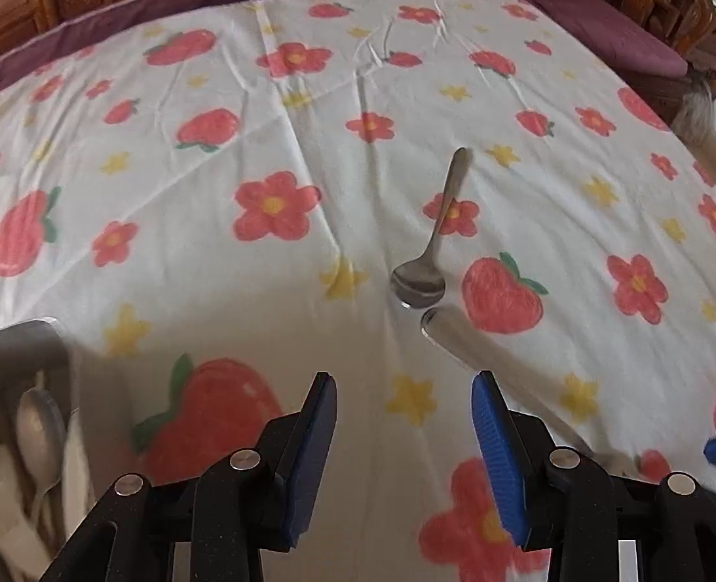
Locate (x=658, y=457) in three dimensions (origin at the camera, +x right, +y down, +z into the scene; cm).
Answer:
(16.8, 9.8, 16.9)

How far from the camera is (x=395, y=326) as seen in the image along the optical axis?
0.20m

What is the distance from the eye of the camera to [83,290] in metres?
0.21

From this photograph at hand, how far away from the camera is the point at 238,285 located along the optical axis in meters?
0.21

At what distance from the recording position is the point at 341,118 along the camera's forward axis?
27.9cm

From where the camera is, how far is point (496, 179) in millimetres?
258

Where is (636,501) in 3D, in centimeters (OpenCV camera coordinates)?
(5.7, 4.5, 6.1)

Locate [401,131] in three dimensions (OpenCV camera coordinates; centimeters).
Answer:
(3.0, -11.6, 27.6)

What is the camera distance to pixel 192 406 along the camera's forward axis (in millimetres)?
180

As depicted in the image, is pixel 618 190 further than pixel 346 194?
Yes

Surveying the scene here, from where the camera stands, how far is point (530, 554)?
14.9cm

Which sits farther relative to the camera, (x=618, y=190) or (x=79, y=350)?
(x=618, y=190)

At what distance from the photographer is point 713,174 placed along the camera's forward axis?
109.2 cm

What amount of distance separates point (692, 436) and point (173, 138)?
412 millimetres

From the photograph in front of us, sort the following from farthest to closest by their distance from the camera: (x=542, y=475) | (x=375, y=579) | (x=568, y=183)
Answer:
(x=568, y=183)
(x=375, y=579)
(x=542, y=475)

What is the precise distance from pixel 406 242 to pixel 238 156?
5.13 inches

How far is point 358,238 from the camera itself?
0.23 m

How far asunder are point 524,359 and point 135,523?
0.19 meters

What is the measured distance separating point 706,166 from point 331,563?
181.0 cm

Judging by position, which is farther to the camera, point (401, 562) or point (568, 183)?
point (568, 183)

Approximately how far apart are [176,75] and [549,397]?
0.39 metres

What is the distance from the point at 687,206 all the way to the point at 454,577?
0.35 m

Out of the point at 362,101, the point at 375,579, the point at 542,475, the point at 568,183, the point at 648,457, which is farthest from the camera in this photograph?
the point at 362,101
